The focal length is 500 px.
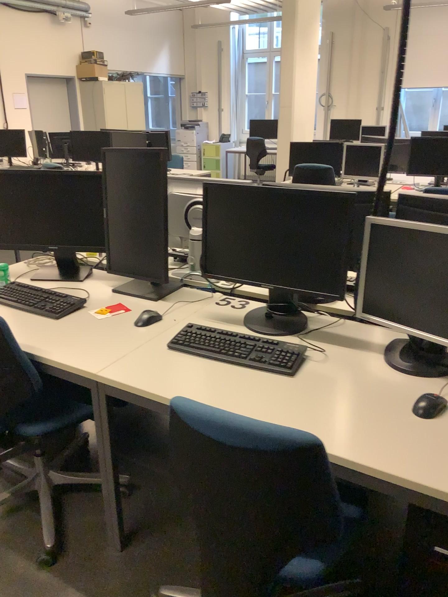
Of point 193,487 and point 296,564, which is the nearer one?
point 193,487

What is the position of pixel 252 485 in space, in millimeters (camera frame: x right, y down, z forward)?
(60, 397, 1021)

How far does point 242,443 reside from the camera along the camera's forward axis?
38.7 inches

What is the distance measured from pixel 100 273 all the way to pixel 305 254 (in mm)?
1140

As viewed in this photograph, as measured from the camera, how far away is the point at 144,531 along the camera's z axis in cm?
186

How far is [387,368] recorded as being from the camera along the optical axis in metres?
1.56

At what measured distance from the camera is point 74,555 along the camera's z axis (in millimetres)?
1772

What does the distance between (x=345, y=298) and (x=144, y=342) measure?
719mm

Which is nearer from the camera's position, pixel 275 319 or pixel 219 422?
pixel 219 422

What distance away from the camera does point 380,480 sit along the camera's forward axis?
1.13m

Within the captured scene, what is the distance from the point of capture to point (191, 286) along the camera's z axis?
2.28 m

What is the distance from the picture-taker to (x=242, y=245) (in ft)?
5.94

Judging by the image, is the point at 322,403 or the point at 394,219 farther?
the point at 394,219

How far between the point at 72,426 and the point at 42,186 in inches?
43.2

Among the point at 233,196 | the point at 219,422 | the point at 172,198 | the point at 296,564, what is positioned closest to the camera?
the point at 219,422

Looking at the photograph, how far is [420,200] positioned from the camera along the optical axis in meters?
1.88

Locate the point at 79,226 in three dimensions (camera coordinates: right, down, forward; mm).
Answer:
(-675, -309, 2336)

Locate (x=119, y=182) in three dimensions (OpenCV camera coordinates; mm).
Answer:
(-447, -473, 2135)

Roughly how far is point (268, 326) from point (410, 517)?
76cm

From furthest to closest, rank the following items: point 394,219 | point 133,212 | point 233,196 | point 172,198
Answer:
1. point 172,198
2. point 133,212
3. point 233,196
4. point 394,219

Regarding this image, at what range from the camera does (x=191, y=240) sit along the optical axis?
249 cm

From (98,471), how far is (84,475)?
216 mm

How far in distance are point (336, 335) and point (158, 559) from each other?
101 cm
